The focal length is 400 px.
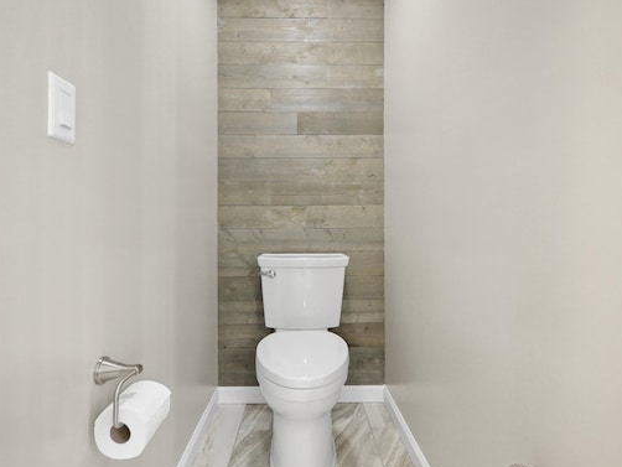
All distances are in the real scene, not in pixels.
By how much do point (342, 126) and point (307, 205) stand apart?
0.46m

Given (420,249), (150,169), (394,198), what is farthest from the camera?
(394,198)

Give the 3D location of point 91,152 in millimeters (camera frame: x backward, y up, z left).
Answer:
(-845, 174, 473)

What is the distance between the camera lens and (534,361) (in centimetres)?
84

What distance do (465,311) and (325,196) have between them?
1.14 meters

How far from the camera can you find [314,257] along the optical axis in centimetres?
201

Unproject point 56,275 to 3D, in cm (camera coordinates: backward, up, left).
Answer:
(-73, -8, 47)

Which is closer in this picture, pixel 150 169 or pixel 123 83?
pixel 123 83

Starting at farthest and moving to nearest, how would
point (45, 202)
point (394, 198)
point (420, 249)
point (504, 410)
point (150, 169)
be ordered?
point (394, 198) → point (420, 249) → point (150, 169) → point (504, 410) → point (45, 202)

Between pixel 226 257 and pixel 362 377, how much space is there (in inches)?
39.1

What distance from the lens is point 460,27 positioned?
1.20m

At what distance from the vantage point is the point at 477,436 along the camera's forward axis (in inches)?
42.9

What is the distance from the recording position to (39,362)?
0.69 meters

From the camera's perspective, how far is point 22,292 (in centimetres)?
64

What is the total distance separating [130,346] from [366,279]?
4.55ft

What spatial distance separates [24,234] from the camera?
0.64 metres

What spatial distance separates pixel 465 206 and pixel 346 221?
1023mm

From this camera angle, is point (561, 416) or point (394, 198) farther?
point (394, 198)

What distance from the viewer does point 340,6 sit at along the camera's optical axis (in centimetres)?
213

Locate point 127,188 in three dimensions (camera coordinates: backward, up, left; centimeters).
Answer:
(-103, 12, 48)

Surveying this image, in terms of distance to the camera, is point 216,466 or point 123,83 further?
point 216,466

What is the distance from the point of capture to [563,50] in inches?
29.1

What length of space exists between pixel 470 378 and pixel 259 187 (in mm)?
1399
